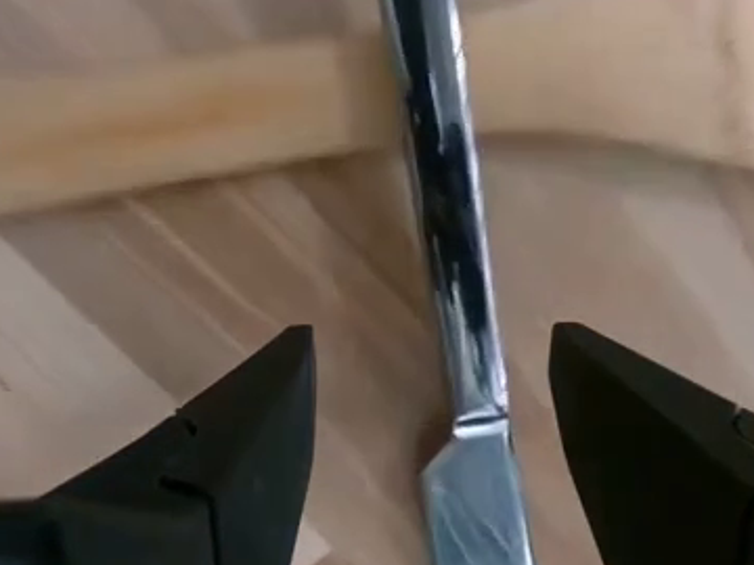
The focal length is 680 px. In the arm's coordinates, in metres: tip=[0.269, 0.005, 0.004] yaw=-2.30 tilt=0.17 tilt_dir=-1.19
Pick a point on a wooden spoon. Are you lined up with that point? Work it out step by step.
Wooden spoon: at (323, 86)
Where the gripper would land: (438, 323)
Error right in the picture ≈ -0.020 m
Error up in the picture ≈ 0.040 m
Picture right, in the arm's axes = (cos(yaw), sin(yaw)) = (cos(-2.30), sin(-2.30)) = (-0.666, -0.746)
Picture up, in the arm's axes = (-sin(yaw), cos(yaw)) = (0.746, -0.666)
Move = error right × picture right + error up × picture up = -0.020 × (-0.666, -0.746) + 0.040 × (0.746, -0.666) = (0.043, -0.012) m
Target = tip + move = (0.269, 0.005) + (0.043, -0.012) = (0.312, -0.007) m
Distance to move = √(0.043² + (-0.012)²) = 0.045 m
Lined up (within 0.02 m)? 0.045 ≥ 0.02, so no
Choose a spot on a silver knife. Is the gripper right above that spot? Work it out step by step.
Silver knife: at (417, 170)
Where the gripper would land: (438, 323)
Error right in the picture ≈ -0.004 m
Error up in the picture ≈ 0.027 m
Picture right, in the arm's axes = (cos(yaw), sin(yaw)) = (cos(-2.30), sin(-2.30)) = (-0.666, -0.746)
Picture up, in the arm's axes = (-sin(yaw), cos(yaw)) = (0.746, -0.666)
Move = error right × picture right + error up × picture up = -0.004 × (-0.666, -0.746) + 0.027 × (0.746, -0.666) = (0.023, -0.015) m
Target = tip + move = (0.269, 0.005) + (0.023, -0.015) = (0.292, -0.010) m
Distance to move = √(0.023² + (-0.015)²) = 0.027 m
Lined up (within 0.02 m)? 0.027 ≥ 0.02, so no
